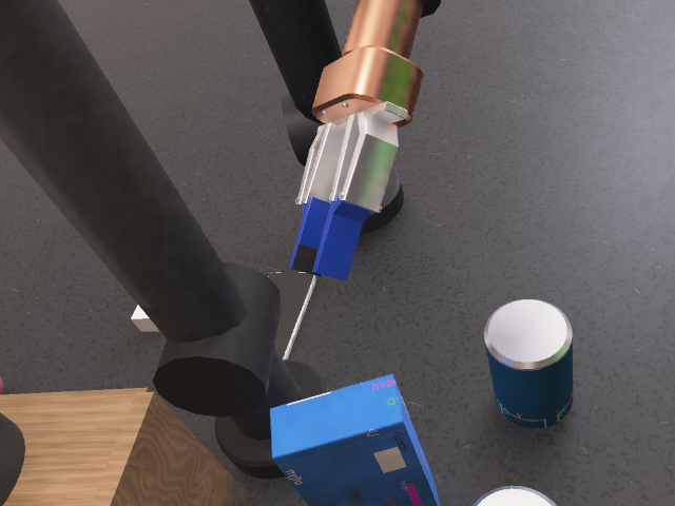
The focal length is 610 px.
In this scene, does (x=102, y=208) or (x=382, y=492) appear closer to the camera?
(x=102, y=208)

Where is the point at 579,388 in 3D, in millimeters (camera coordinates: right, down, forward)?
(236, 132, 580)

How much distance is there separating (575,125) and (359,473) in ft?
2.040

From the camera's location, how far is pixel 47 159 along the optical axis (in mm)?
368

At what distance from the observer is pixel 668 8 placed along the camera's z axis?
999mm

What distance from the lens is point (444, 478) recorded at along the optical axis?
0.559m

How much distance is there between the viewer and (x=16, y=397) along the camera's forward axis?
40.1 cm

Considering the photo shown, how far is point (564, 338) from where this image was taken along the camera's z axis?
49.7 centimetres

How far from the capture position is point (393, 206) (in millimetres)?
811

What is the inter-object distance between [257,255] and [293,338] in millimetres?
171

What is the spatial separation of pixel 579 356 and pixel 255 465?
337 mm

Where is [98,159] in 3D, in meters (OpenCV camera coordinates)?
(-0.143, -0.056, 0.376)

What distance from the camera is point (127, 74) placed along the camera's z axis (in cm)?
140.5

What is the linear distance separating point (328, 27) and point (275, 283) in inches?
12.63

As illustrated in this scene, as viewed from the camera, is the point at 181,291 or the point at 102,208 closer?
the point at 102,208

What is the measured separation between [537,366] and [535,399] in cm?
4.9

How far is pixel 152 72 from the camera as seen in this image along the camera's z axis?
4.515 ft

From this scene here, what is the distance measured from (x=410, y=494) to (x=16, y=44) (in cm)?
40.9

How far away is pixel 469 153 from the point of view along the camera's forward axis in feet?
2.878

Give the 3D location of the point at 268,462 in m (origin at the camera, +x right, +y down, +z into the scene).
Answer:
(-0.065, 0.199, 0.586)
